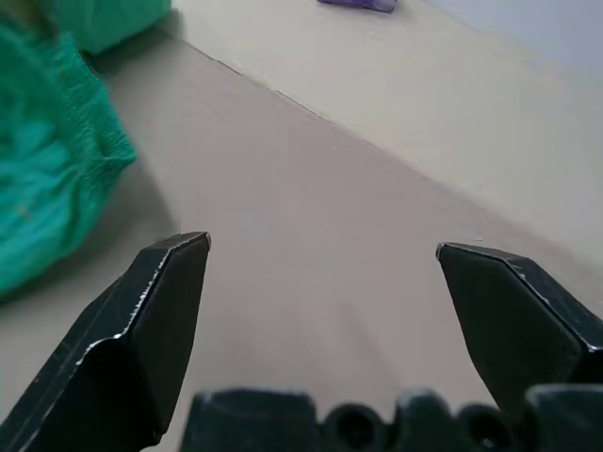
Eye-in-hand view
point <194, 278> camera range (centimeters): 8.9
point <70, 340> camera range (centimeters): 5.7
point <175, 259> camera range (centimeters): 7.5
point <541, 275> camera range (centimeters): 7.0
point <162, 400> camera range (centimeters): 6.6
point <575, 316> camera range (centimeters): 6.1
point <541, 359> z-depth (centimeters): 6.4
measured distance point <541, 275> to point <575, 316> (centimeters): 1.1
